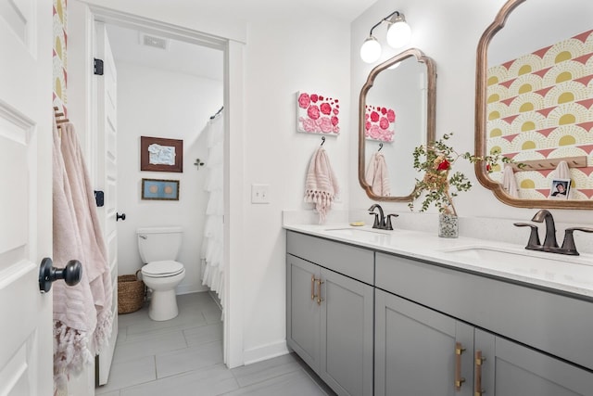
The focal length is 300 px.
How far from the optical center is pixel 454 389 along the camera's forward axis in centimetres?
96

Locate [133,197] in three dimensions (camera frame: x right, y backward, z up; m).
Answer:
(-1.64, -3.05, 0.01)

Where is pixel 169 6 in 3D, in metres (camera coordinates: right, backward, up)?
(-0.71, -1.68, 1.06)

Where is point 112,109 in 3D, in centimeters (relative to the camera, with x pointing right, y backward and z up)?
(-122, -201, 58)

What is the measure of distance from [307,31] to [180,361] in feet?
7.71

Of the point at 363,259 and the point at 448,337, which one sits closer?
the point at 448,337

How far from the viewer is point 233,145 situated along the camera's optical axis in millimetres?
1864

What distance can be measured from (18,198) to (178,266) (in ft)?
7.49

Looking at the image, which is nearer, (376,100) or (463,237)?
(463,237)

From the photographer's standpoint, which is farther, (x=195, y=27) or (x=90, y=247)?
(x=195, y=27)

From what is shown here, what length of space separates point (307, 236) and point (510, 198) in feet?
3.32

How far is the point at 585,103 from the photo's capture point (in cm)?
113

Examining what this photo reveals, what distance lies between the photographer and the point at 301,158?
6.91 ft

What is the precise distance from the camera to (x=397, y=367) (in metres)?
1.17

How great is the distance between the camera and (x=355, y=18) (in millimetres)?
2238

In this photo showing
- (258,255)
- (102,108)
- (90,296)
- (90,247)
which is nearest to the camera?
(90,296)

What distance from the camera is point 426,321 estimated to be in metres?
1.05

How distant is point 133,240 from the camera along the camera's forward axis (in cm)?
305

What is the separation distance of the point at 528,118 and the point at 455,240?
609 mm

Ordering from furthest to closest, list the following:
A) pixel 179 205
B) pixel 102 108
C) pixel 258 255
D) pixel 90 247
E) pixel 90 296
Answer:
pixel 179 205
pixel 258 255
pixel 102 108
pixel 90 247
pixel 90 296

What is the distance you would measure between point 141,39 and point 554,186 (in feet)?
9.87

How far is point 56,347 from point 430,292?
115cm

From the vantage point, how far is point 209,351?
2062 mm
